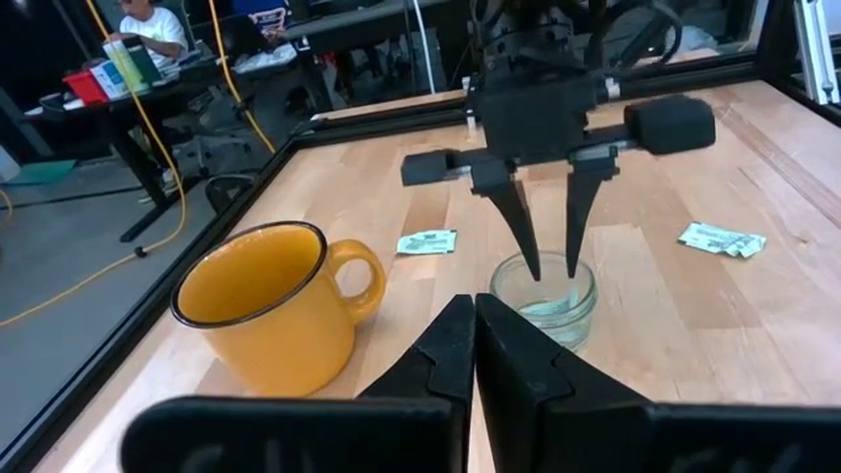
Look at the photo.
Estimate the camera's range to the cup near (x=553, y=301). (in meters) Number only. 0.30
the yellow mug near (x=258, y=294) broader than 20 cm no
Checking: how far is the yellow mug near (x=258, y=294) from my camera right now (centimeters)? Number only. 35
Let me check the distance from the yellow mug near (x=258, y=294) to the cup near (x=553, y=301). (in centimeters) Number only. 23
